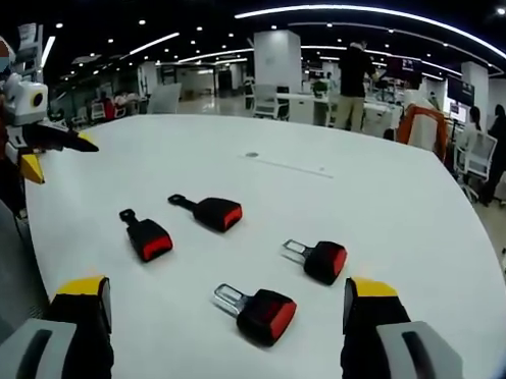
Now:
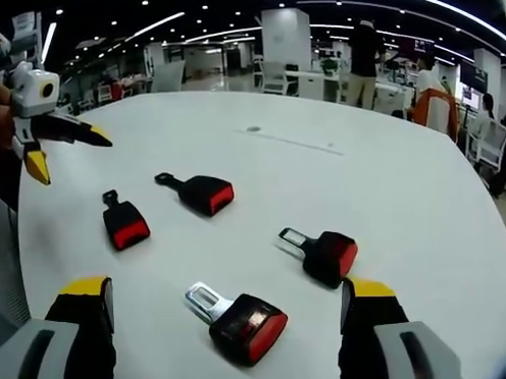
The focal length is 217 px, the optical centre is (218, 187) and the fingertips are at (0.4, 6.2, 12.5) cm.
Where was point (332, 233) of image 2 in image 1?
[325, 243]
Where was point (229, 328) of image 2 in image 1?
[254, 314]
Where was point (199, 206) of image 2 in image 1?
[213, 223]
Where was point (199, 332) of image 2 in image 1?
[225, 323]
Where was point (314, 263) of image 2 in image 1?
[313, 265]
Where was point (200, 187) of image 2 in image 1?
[213, 208]
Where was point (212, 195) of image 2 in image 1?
[225, 214]
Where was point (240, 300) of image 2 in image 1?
[259, 293]
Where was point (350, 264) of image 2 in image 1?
[341, 266]
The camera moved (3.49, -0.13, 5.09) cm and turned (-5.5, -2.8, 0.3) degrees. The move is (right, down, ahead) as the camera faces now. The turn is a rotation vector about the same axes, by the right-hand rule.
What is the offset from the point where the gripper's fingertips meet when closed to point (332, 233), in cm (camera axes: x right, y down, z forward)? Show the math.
Match in image 1: (325, 243)
Lens distortion: too large to triangulate
Estimated depth ≈ 20.2 cm
Right of the camera ≈ 11.9 cm
Down from the camera ≈ 4.8 cm
From the fingertips = (right, down, depth) - fingertips = (11.9, 4.8, 20.2) - (0.4, 6.2, 12.5) = (11.5, -1.4, 7.7) cm
Between the fingers? no
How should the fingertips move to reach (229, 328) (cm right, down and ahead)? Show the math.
Match in image 1: (254, 314)
Lens distortion: large, but it mostly cancels out here
Corrected for the turn = (254, 314) rotated by (5.5, 2.8, -0.3) degrees = (264, 288)
Disparity in y = 288 - 328 = -40 px
Pixels from centre = 288 - 187 = 101 px
Depth = (focal length · move down - pixels from centre · move ahead) / disparity = (217 · (-0.13) - 101 · 5.09) / (-40) = (-28.21 - 514.09) / (-40) = -542.3 / (-40) = 13.6 cm
Right of the camera ≈ 0.8 cm
Down from the camera ≈ 10.5 cm
From the fingertips = (right, down, depth) - fingertips = (0.8, 10.5, 13.6) - (0.4, 6.2, 12.5) = (0.4, 4.3, 1.1) cm
Between the fingers? no
